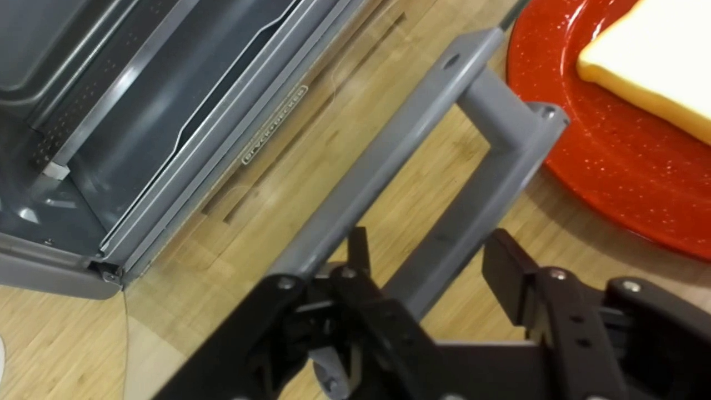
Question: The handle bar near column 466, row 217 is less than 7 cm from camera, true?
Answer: no

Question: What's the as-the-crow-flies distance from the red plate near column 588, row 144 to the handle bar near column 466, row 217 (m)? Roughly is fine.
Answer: I get 0.14 m.

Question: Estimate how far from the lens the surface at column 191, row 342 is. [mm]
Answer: Around 331 mm.

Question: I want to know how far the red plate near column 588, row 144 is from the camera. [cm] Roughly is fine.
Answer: Its depth is about 25 cm.

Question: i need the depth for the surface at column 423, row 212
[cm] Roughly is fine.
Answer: 29 cm from the camera.

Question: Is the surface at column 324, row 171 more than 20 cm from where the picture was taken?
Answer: yes

